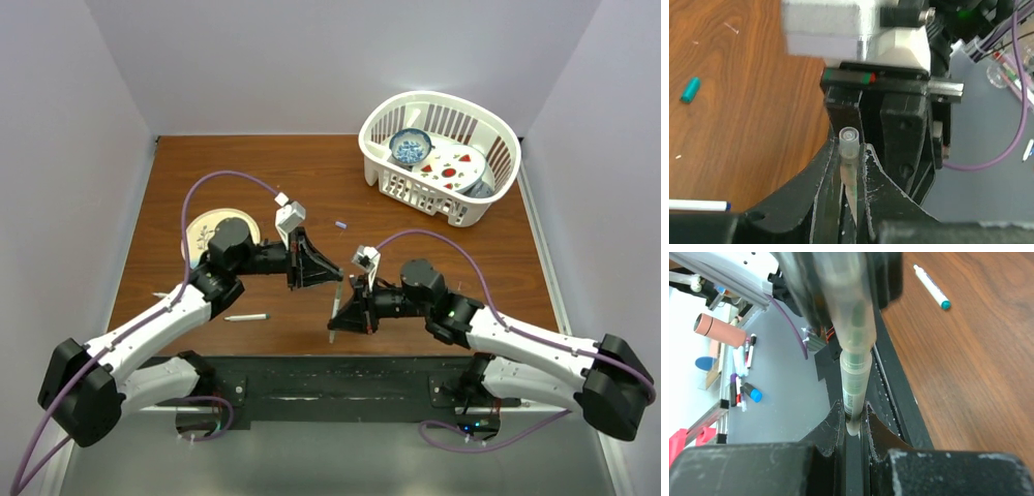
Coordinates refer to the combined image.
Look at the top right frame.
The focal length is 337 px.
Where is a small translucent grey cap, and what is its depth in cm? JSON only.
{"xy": [847, 140], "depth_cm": 13.1}
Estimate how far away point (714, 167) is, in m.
0.365
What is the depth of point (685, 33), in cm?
44.2
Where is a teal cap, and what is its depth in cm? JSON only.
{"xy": [689, 89], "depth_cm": 39.3}
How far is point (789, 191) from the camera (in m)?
0.088
